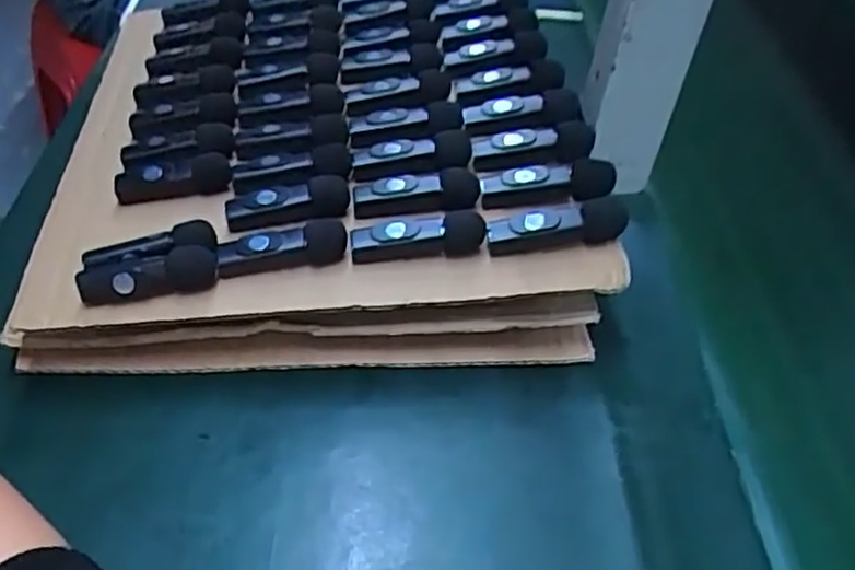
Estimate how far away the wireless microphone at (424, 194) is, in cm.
37.3
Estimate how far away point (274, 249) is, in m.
0.348
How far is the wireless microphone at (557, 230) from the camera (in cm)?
34.6
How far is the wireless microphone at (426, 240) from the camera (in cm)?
35.2
